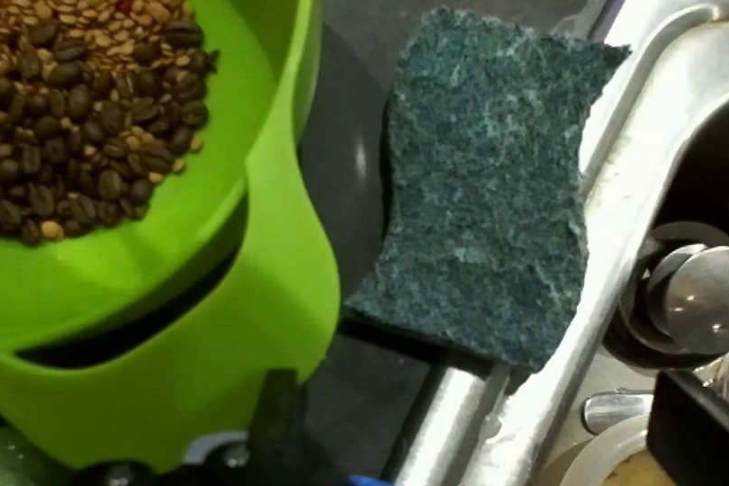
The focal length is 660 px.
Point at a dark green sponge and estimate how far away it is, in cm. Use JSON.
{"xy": [472, 284], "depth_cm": 21.1}
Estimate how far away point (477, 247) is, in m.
0.211
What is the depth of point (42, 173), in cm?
22.1
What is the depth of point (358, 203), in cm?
23.5
